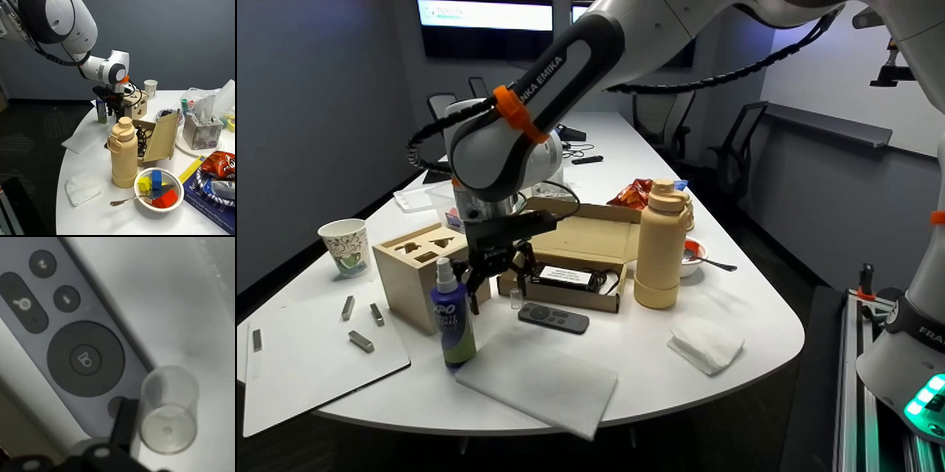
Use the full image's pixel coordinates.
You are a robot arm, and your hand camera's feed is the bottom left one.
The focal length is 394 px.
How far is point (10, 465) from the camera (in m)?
0.107
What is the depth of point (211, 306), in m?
0.199
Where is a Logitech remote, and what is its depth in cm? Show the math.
Position in the image: (34, 294)
Edges: (8, 328), (82, 274)
Size in pixels = √((82 - 8)² + (328 - 274)²) = 92 px
Physical size ≈ 4.5 cm
Depth = focal length · physical size / size in pixels = 394 · 4.5 / 92 = 19.3 cm
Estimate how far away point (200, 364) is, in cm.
20.5
